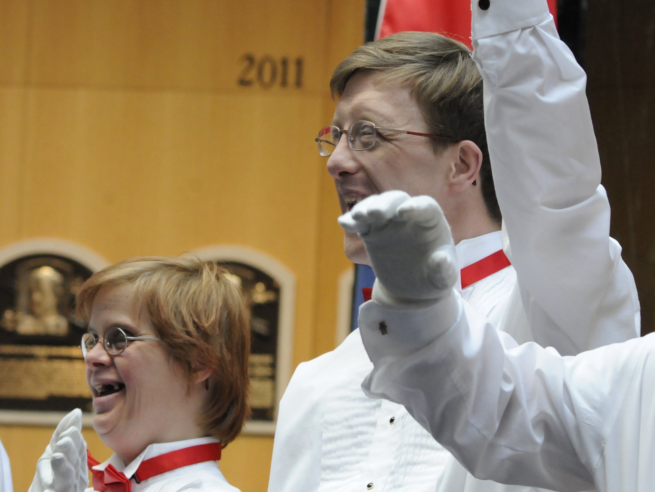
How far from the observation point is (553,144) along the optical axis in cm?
430

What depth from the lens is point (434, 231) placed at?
3.48 meters

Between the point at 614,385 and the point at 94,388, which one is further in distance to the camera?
the point at 94,388

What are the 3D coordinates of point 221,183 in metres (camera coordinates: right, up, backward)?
(-0.41, 0.24, -11.84)

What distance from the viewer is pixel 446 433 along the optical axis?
3.93 m

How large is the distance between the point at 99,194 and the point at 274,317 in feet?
2.80

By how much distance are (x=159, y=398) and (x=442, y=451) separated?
1068mm

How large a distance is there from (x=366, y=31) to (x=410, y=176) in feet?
11.5

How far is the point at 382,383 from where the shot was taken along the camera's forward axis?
3.81 m

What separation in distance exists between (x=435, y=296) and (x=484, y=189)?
1440mm

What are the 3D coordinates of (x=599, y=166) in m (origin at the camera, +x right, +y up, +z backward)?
(0.39, 0.11, -4.41)

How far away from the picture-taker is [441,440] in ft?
13.0

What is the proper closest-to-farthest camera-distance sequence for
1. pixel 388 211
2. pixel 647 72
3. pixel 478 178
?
pixel 388 211 < pixel 478 178 < pixel 647 72

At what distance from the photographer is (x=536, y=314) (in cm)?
453

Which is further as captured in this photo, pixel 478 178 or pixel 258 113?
pixel 258 113

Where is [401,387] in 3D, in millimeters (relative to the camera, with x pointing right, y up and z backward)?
(91, -174, -3801)

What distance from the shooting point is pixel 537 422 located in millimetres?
4093

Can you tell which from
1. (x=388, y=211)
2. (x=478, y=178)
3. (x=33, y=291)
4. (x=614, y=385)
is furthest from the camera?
(x=33, y=291)

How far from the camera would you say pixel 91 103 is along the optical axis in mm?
11941

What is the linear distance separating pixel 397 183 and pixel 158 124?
7.04 meters

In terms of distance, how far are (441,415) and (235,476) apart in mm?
7705

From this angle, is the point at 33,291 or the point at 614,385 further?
the point at 33,291

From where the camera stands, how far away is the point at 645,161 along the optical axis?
8.17m
